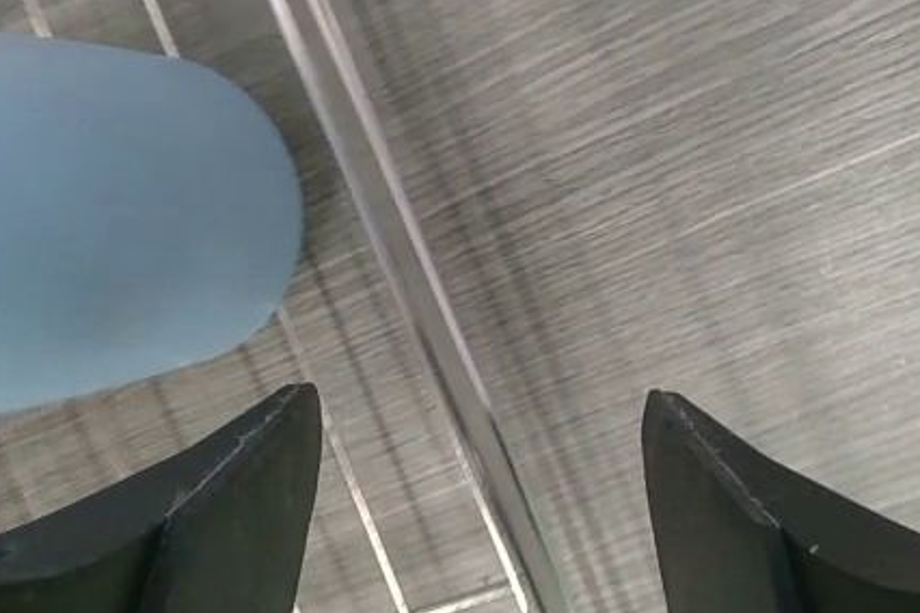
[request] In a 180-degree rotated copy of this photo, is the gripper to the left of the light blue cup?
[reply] yes
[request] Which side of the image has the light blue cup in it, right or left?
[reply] left
